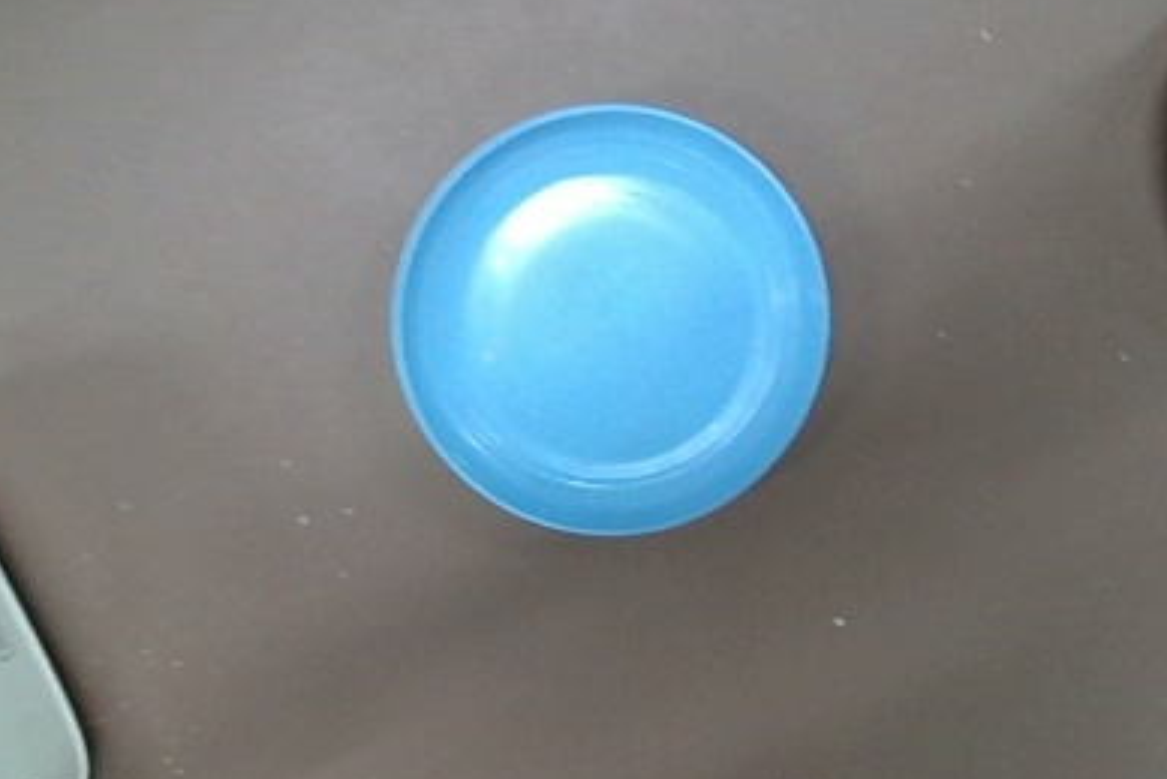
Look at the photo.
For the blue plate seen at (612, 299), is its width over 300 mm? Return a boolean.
False
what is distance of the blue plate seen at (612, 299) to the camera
~0.55 m
